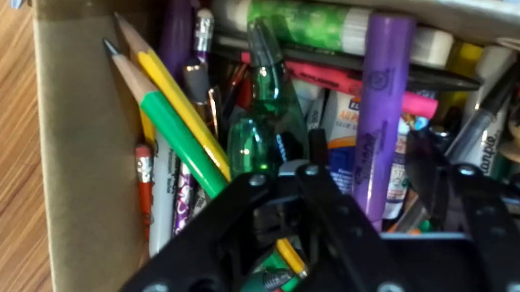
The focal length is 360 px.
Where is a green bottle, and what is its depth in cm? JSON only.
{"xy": [268, 138], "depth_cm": 15.1}
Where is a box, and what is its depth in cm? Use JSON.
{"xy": [79, 173], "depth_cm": 13.3}
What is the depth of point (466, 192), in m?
0.109
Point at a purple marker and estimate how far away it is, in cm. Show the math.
Location: (388, 63)
Opposite edges: (358, 119), (398, 125)
Size in the image = √((398 - 358)² + (125 - 119)²) = 40 px
Physical size ≈ 1.7 cm
Distance = focal length × physical size / size in the image = 360 × 1.7 / 40 = 15.3 cm
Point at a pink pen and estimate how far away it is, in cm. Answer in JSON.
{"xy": [323, 77], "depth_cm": 16.6}
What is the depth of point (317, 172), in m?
0.126
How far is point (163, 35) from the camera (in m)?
0.161
